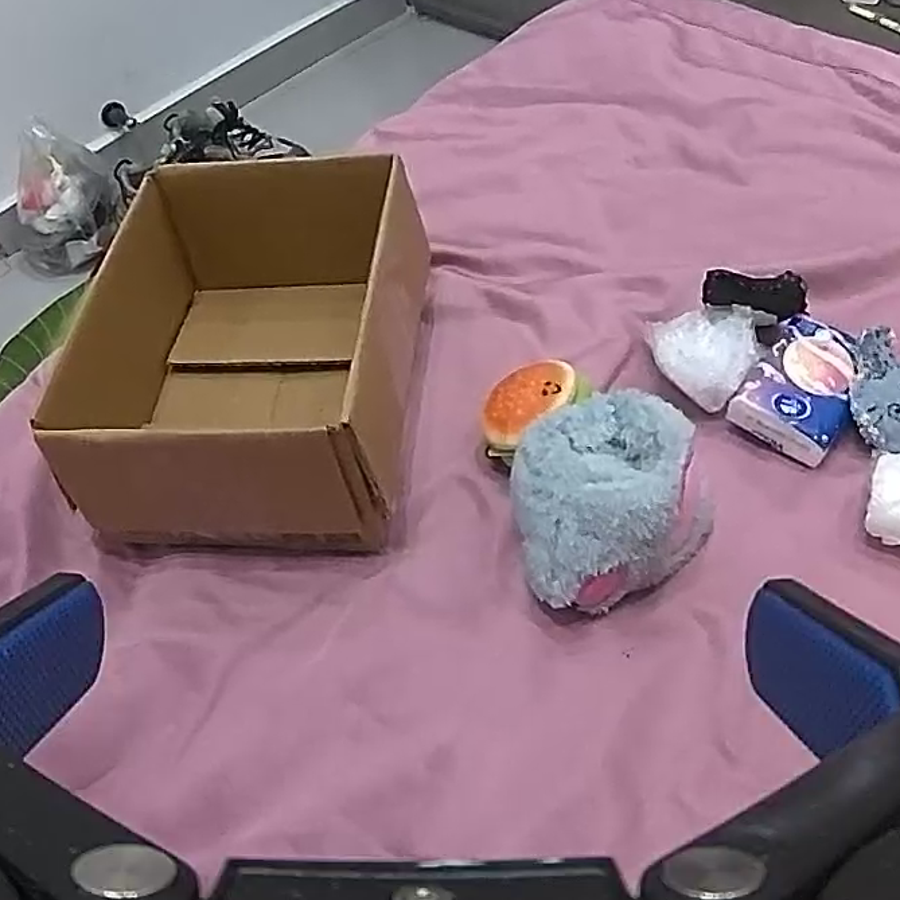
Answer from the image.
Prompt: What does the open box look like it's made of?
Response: It looks like it's made of cardboard.

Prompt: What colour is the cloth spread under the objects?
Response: The cloth is pink.

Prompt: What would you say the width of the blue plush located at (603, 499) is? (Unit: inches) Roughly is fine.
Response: approx. 3 inches

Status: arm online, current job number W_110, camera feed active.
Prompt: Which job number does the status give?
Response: The job number is W_110.

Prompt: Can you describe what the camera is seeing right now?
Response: An open, empty box sits on a wrinkled cloth, with a fluffy item and a round burger-like toy to its right. Further right is a cluster of small things, including a packet with a round logo and a clear plastic bundle. The two gripper jaws show at the lower left and right edges.

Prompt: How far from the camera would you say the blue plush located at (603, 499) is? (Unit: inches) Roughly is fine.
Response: approx. 16 inches

